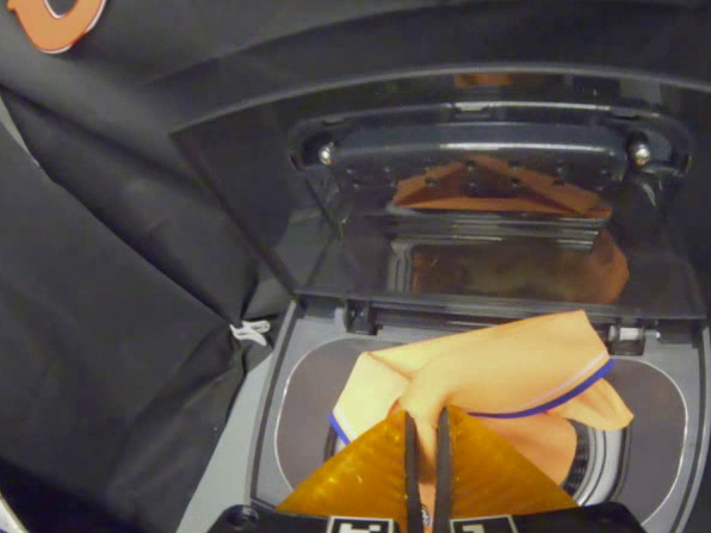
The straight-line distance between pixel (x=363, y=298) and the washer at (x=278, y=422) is 14.3 centimetres.
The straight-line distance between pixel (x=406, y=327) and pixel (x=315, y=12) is 41.6 centimetres.
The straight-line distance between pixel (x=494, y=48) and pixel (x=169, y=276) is 92.7 centimetres.
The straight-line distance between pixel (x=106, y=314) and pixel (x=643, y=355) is 102.3 centimetres.
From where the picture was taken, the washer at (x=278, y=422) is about 29.6 centimetres away.
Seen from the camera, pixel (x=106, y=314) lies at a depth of 80.0 centimetres.
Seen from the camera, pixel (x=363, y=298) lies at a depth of 29.6 centimetres.
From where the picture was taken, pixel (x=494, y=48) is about 36.2 centimetres away.
